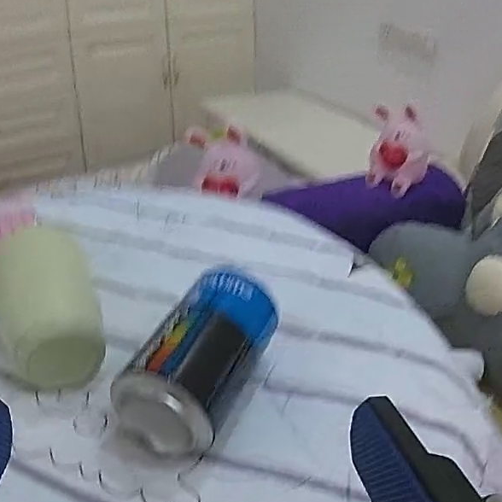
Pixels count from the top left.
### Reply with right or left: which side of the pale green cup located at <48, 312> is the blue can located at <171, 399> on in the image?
Right.

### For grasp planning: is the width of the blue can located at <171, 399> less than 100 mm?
Yes.

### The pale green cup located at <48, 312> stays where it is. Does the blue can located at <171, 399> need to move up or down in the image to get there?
Up.

